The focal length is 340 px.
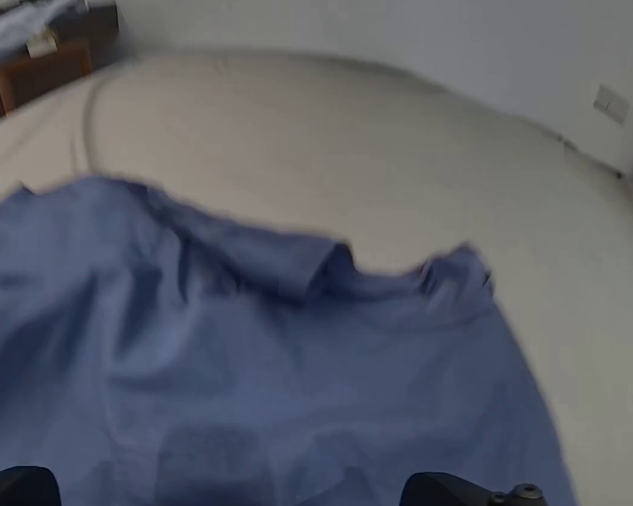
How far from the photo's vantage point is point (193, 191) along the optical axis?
321 millimetres

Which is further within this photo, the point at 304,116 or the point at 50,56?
the point at 50,56

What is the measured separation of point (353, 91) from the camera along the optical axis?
29.97 inches

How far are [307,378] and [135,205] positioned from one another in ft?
0.651

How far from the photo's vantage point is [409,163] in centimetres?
46.6

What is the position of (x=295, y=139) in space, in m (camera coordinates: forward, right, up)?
(0.459, -0.023, 0.156)

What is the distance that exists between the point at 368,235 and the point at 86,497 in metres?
0.287

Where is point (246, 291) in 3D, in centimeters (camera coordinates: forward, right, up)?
(21.9, -4.5, -2.5)

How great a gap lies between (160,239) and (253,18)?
123.8 cm

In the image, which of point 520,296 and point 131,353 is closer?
point 131,353

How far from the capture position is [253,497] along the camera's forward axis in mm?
129

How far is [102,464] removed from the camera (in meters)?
0.118

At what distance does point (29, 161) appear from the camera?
13.62 inches

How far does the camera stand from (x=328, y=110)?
23.55 inches

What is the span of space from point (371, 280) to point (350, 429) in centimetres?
11.2

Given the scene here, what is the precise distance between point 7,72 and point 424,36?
133.9 centimetres

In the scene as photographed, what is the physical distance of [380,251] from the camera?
0.977ft

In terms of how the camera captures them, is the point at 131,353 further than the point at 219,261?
No

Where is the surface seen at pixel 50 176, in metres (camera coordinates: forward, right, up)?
(0.317, -0.307, 0.107)

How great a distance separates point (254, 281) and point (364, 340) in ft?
0.268

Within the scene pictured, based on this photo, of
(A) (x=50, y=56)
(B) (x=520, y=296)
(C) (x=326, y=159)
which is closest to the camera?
(B) (x=520, y=296)

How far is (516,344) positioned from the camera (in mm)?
247

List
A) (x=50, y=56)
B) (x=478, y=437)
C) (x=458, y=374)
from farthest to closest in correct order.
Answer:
(x=50, y=56)
(x=458, y=374)
(x=478, y=437)
